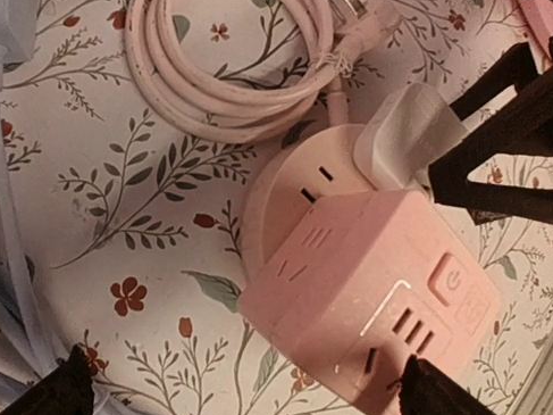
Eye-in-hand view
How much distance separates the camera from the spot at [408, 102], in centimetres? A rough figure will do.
16 cm.

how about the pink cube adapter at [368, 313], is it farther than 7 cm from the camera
Yes.

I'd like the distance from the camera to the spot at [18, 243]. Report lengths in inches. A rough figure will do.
5 in.

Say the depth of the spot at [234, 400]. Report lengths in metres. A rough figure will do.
0.17 m.

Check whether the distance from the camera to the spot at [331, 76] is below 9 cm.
No.

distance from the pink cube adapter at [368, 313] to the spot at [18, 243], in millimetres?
122 mm.

